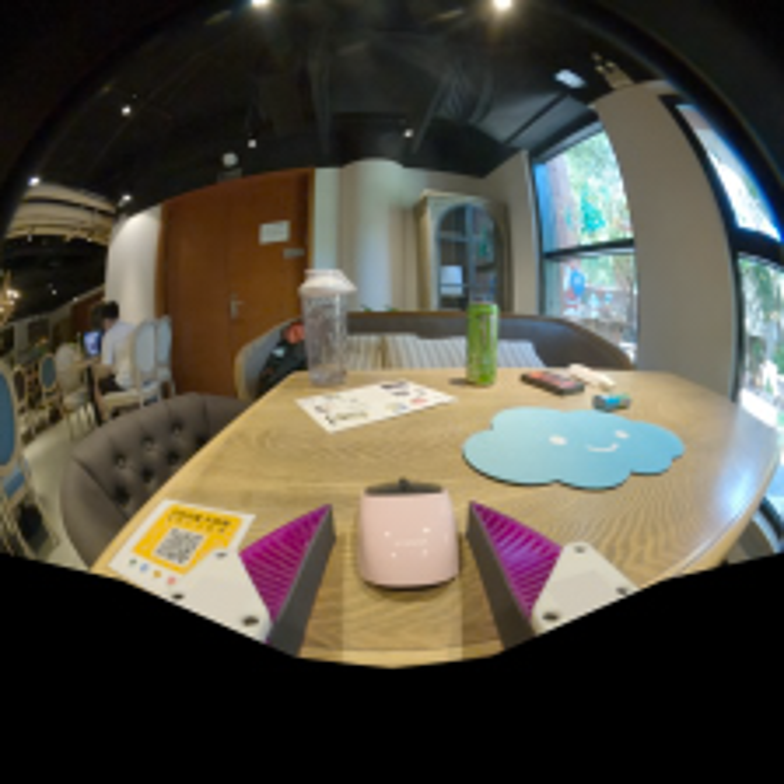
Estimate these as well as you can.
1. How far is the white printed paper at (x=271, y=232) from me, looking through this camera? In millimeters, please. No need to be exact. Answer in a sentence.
Relative to the camera, the white printed paper at (x=271, y=232) sits at a depth of 2693 millimeters.
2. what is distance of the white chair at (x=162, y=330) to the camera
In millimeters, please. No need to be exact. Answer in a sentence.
The white chair at (x=162, y=330) is at a depth of 2289 millimeters.
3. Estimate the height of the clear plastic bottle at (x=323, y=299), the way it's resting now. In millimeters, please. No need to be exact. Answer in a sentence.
In this pose, the height of the clear plastic bottle at (x=323, y=299) is 203 millimeters.
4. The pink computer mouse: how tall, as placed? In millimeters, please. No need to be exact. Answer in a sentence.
As it sits, the pink computer mouse is 37 millimeters tall.
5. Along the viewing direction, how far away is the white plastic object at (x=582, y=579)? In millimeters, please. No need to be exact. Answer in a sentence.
The white plastic object at (x=582, y=579) is at a depth of 70 millimeters.
